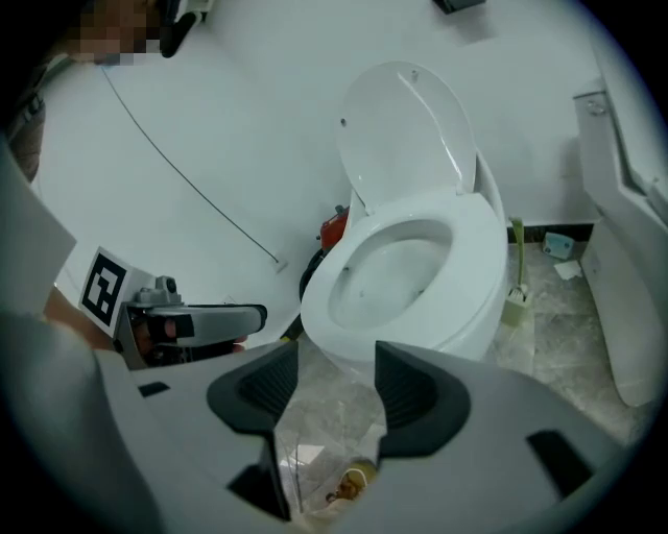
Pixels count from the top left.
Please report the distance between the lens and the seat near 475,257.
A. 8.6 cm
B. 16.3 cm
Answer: B
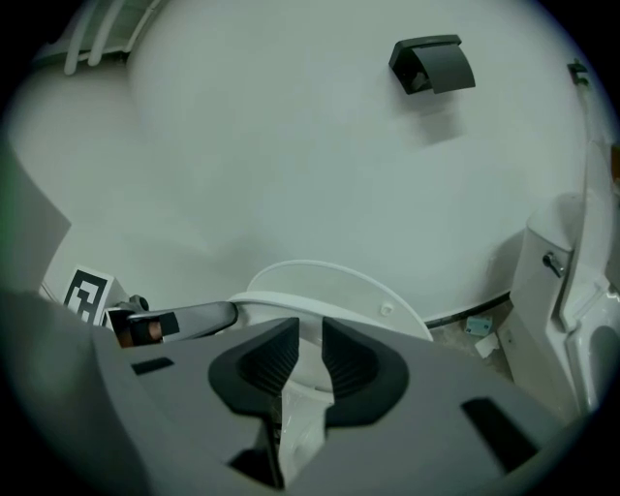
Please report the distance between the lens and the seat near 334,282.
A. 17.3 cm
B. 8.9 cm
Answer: A
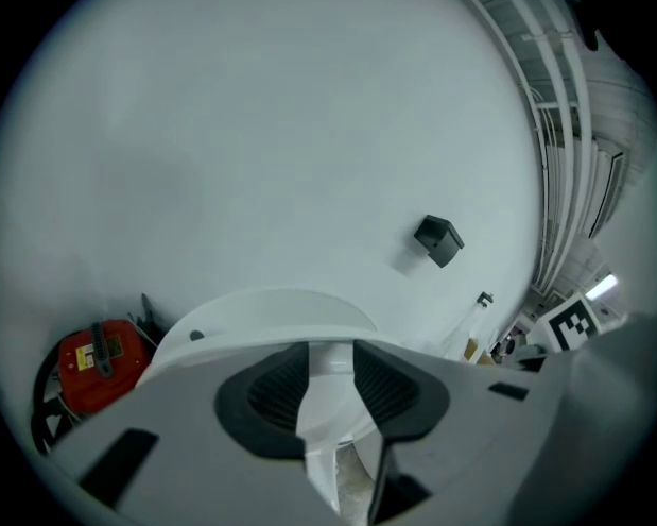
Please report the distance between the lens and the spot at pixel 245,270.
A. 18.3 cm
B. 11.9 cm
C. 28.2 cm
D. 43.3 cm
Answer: D
